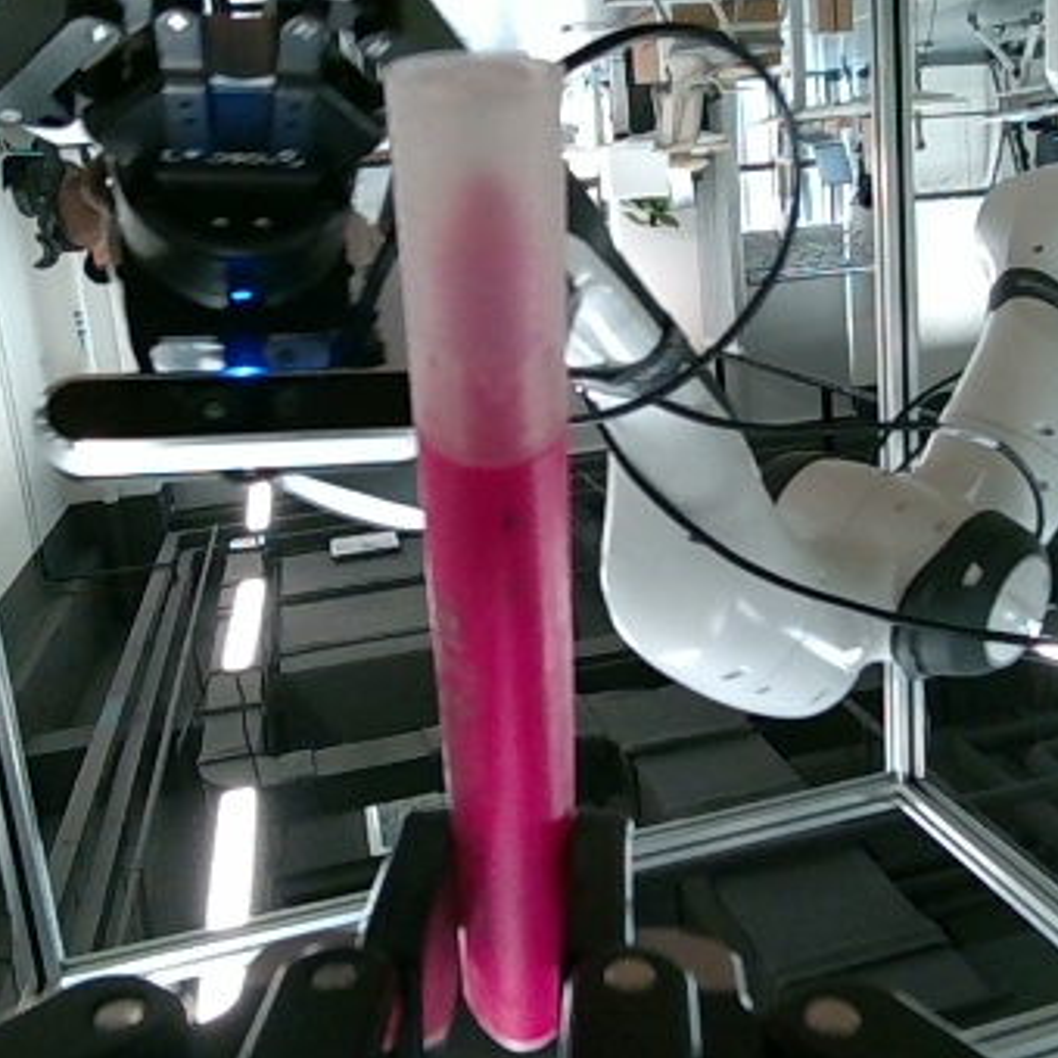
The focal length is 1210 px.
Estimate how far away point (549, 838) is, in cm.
14.0
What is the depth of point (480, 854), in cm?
14.0
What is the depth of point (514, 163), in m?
0.103
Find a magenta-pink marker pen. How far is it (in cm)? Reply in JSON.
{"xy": [490, 692], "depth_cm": 12.7}
